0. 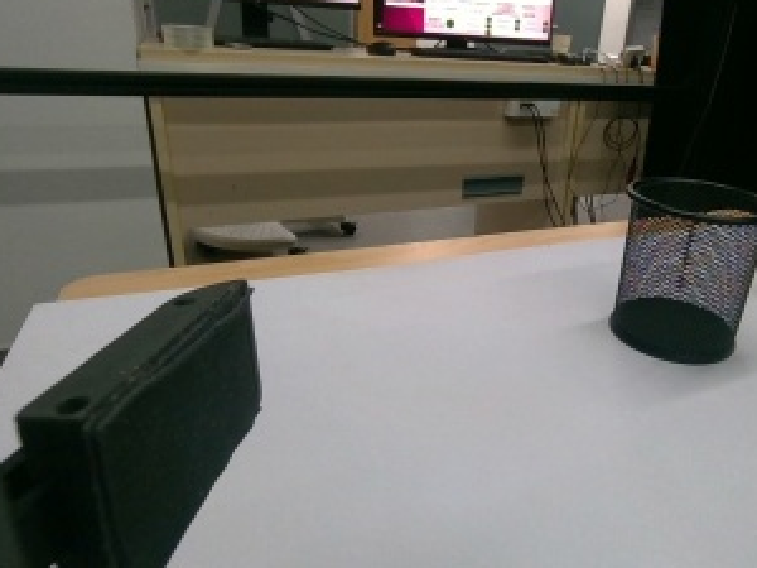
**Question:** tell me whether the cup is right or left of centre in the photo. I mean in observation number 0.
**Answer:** right

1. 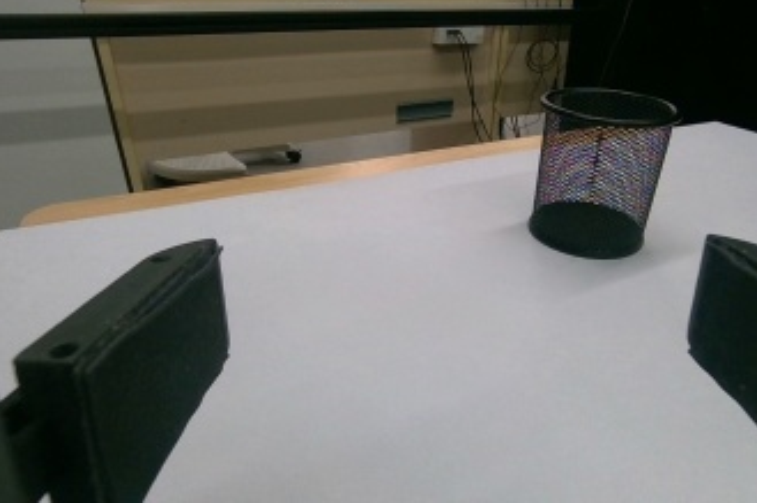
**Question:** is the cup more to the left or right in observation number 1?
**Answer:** right

